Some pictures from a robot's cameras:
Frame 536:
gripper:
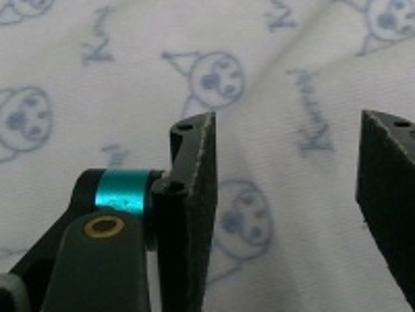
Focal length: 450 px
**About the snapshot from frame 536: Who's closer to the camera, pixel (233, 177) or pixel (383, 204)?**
pixel (383, 204)

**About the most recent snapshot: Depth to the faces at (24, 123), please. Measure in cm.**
18.5

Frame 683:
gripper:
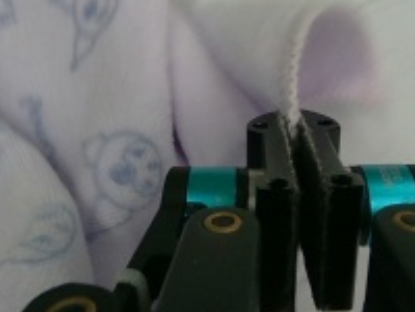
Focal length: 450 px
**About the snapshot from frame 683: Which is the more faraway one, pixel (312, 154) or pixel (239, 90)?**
pixel (239, 90)

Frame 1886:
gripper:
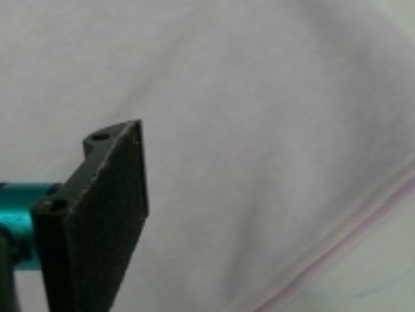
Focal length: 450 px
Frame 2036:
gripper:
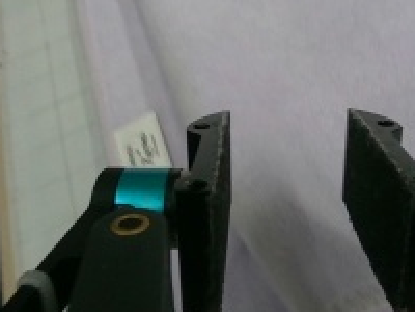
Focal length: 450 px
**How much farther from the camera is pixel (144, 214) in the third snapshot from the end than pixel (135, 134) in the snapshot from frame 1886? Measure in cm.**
4.0

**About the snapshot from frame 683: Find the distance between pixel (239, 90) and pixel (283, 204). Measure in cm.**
7.7

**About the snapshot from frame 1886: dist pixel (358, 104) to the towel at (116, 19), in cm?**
12.4

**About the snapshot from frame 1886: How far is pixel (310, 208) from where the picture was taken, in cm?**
18.6

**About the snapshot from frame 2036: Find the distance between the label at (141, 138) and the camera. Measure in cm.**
18.5

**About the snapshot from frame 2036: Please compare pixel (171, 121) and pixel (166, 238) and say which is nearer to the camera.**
pixel (166, 238)

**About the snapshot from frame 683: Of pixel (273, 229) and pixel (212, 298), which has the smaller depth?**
pixel (212, 298)

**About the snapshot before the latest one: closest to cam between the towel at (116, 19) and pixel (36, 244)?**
pixel (36, 244)

